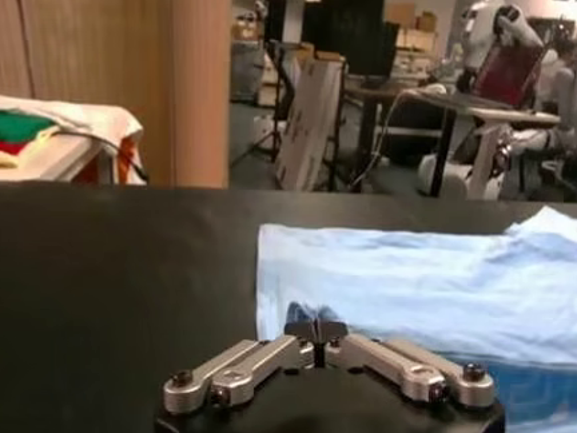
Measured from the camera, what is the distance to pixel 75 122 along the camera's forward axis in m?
0.866

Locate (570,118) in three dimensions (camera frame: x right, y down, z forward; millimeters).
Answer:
(1291, -448, 1963)

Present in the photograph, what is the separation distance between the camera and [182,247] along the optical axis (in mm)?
444

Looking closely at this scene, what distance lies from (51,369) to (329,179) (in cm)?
232.6

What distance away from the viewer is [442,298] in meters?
0.383

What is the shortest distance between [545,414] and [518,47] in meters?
1.979

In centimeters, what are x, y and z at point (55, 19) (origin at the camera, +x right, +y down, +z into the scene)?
(-77.8, -65.6, 148.8)

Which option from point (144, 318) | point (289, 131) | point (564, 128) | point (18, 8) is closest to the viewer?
point (144, 318)

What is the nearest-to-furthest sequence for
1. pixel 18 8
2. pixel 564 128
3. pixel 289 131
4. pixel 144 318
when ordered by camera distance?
pixel 144 318
pixel 18 8
pixel 564 128
pixel 289 131

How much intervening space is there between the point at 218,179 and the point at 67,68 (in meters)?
0.653

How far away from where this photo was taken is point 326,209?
57.6 centimetres

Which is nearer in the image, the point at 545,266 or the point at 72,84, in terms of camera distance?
the point at 545,266

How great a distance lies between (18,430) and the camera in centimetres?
23.2

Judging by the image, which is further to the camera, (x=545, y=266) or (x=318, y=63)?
(x=318, y=63)

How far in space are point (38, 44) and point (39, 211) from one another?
1.274 metres

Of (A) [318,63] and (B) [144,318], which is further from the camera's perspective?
(A) [318,63]

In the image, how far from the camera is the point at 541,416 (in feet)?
0.866

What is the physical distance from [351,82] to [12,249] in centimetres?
225.9

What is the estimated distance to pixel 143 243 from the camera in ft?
1.467

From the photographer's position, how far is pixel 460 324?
1.122 feet

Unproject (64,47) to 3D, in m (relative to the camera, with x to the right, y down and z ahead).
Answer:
(-0.772, -0.582, 1.537)

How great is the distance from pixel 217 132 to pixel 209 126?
0.049 m

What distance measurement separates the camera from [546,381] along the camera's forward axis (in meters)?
0.289
